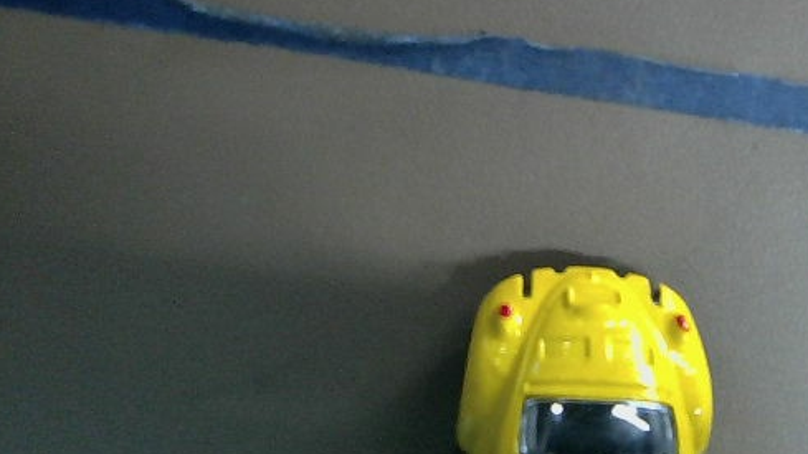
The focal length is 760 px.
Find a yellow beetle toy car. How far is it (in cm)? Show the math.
Pixel: (585, 406)
Endpoints: (460, 404), (711, 404)
Span in pixels = 711 - 460 = 251 px
Real span ≈ 4.5 cm
Distance = focal length · real span / span in pixels = 760 · 4.5 / 251 = 13.6 cm
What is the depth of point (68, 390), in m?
0.16
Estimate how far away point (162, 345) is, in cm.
15.6
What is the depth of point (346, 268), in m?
0.15
